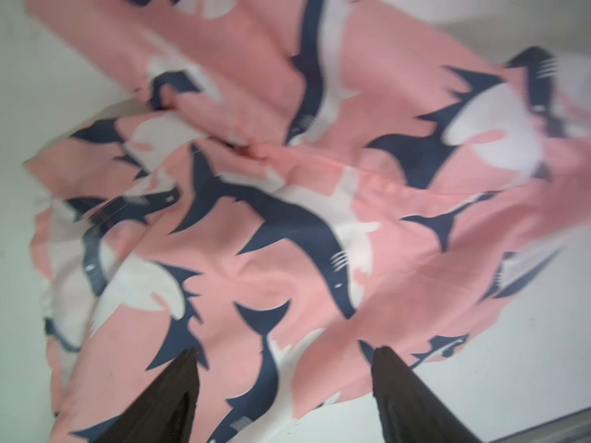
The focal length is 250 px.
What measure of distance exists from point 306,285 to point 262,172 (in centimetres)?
8.5

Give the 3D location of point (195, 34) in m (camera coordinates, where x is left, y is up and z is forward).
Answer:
(0.077, 0.136, 0.188)

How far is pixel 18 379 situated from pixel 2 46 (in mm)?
245

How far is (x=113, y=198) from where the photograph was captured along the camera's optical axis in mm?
182

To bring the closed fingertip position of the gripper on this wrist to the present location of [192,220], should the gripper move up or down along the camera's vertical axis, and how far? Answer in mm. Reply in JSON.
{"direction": "up", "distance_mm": 50}

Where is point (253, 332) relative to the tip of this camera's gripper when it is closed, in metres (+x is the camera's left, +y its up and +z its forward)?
(0.031, -0.032, 0.099)

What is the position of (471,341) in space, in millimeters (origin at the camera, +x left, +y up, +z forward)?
(-180, -115, 259)

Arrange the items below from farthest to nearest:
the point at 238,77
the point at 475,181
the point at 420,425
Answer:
the point at 238,77 → the point at 475,181 → the point at 420,425

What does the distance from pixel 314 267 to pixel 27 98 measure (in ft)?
0.818

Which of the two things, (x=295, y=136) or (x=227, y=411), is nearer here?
(x=295, y=136)

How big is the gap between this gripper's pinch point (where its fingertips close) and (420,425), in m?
0.046

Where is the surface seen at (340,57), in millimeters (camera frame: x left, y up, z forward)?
(-31, 108, 173)

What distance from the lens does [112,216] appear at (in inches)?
7.17

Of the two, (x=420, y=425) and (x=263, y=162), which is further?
(x=263, y=162)

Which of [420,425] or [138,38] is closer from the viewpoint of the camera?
[420,425]

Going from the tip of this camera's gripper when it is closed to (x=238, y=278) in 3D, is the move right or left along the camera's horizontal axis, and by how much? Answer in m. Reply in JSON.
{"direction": "left", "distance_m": 0.040}

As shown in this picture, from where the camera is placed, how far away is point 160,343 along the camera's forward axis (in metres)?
0.202

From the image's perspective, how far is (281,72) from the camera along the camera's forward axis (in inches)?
7.43

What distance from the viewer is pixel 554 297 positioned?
0.894ft

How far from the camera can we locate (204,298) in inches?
7.55

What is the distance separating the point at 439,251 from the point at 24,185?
32.4 cm

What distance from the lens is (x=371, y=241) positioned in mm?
178

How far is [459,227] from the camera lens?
0.611 ft

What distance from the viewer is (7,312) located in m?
0.192

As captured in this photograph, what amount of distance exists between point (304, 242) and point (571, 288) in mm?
313

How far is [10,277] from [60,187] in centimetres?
8.2

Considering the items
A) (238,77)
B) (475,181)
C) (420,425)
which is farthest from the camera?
(238,77)
